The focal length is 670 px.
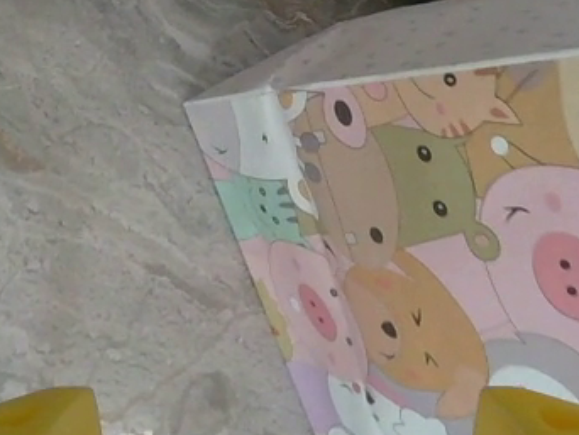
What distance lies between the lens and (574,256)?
0.177 meters

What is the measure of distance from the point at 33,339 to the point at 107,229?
4.8 cm

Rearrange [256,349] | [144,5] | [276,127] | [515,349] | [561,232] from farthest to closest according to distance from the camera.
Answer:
1. [256,349]
2. [144,5]
3. [276,127]
4. [515,349]
5. [561,232]

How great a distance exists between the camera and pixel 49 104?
0.783 feet

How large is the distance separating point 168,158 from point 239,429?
0.421 feet

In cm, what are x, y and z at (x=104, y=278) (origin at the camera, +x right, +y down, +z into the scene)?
(-7.2, 2.3, 25.8)

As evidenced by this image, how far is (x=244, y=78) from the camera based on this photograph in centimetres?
26.6

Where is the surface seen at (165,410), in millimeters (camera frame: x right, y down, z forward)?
(-52, 80, 281)

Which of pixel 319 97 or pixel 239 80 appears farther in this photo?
pixel 239 80

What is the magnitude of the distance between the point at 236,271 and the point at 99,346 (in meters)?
0.071

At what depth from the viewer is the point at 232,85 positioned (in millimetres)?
266

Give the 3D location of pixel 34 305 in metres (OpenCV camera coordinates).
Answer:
(-0.092, 0.031, 0.240)

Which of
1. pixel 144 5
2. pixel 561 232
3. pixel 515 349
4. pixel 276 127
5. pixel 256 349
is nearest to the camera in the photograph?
pixel 561 232

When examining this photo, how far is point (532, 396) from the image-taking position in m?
0.087

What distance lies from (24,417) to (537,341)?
0.160 metres

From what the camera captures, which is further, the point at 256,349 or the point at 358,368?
the point at 256,349

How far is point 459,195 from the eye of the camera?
0.195m

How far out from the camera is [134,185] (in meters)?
0.265

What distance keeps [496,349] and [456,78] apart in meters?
0.090

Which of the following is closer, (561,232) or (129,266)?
(561,232)

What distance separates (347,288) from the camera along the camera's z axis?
256 millimetres

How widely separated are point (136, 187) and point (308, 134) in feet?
0.257

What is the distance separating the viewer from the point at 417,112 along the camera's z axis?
0.192m
